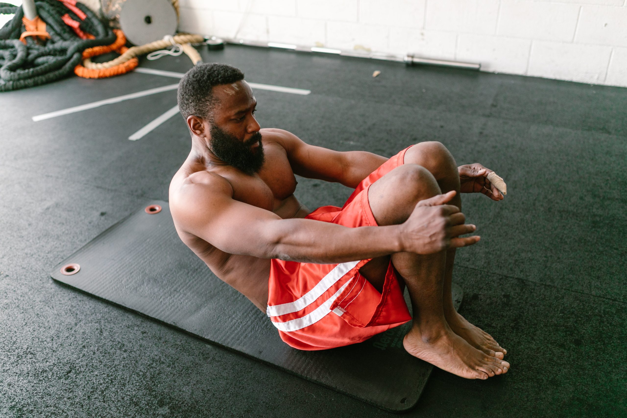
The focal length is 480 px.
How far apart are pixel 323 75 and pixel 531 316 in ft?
11.1

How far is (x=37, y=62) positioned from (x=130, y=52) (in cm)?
88

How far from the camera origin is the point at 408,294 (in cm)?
186

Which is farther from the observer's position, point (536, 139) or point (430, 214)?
point (536, 139)

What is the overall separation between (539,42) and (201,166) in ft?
12.5

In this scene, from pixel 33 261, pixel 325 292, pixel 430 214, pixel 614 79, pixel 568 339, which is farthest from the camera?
pixel 614 79

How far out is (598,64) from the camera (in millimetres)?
4109

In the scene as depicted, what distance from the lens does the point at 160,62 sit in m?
5.12

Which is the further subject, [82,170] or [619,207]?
[82,170]

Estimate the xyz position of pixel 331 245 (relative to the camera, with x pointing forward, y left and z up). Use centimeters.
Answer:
(121, -5, -9)

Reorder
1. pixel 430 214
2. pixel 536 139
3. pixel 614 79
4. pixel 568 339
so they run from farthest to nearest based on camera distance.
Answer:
pixel 614 79 > pixel 536 139 > pixel 568 339 > pixel 430 214

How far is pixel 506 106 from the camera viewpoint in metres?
3.80

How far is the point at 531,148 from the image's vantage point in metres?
3.14

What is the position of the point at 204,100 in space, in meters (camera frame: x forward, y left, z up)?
(1.49, 0.34, 0.34)

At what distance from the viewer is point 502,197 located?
1.56 m

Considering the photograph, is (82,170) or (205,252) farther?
(82,170)

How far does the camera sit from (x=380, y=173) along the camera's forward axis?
1.57 meters

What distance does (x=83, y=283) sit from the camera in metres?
2.07

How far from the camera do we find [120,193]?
2.83 metres

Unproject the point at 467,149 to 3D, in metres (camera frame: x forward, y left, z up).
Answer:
(3.15, -1.02, 0.40)

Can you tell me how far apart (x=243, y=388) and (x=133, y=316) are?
615 mm

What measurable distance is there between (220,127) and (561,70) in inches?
152

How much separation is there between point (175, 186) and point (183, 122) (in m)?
2.41
